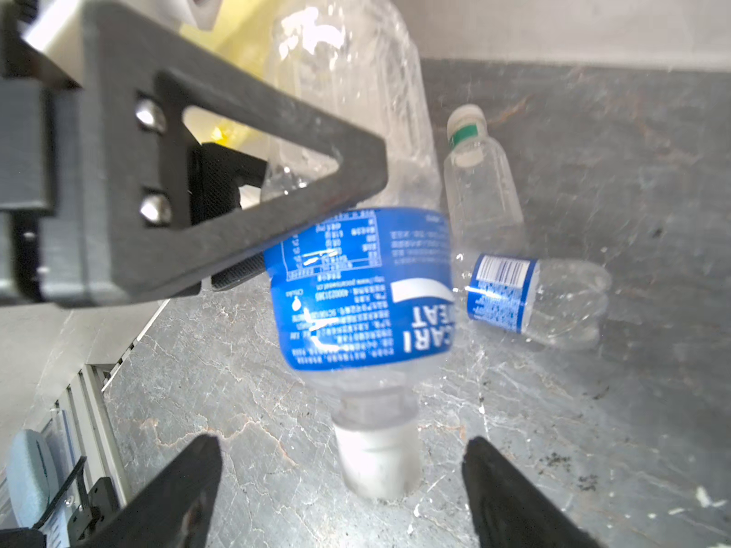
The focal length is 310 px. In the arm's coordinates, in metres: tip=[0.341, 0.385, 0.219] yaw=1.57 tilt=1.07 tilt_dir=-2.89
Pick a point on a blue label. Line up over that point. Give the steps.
Blue label: at (363, 293)
Spot straight below the gripper: (346, 450)
Offset right in the image ≈ 0.019 m
Offset up in the image ≈ 0.035 m
Image right, in the arm's axes = (cos(yaw), sin(yaw)) = (cos(1.57), sin(1.57)) = (0.001, 1.000)
Image up, in the arm's axes = (-sin(yaw), cos(yaw)) = (-1.000, 0.001)
Move = offset right * image right + offset up * image up = 0.019 * (0.001, 1.000) + 0.035 * (-1.000, 0.001) = (-0.035, 0.019) m
Goal = tip + move = (0.341, 0.385) + (-0.035, 0.019) = (0.306, 0.404) m
Length of the move = sqrt((-0.035)^2 + 0.019^2) = 0.040 m
Lined up to begin with (within 0.02 m)? 0.040 >= 0.02, so no
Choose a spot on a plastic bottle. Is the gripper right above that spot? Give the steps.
Plastic bottle: at (539, 304)
Spot straight below the gripper: (346, 450)
Offset right in the image ≈ 0.094 m
Offset up in the image ≈ 0.090 m
Image right, in the arm's axes = (cos(yaw), sin(yaw)) = (cos(1.57), sin(1.57)) = (0.001, 1.000)
Image up, in the arm's axes = (-sin(yaw), cos(yaw)) = (-1.000, 0.001)
Move = offset right * image right + offset up * image up = 0.094 * (0.001, 1.000) + 0.090 * (-1.000, 0.001) = (-0.090, 0.094) m
Goal = tip + move = (0.341, 0.385) + (-0.090, 0.094) = (0.251, 0.479) m
Length of the move = sqrt((-0.090)^2 + 0.094^2) = 0.130 m
Lined up (within 0.02 m)? 0.130 >= 0.02, so no
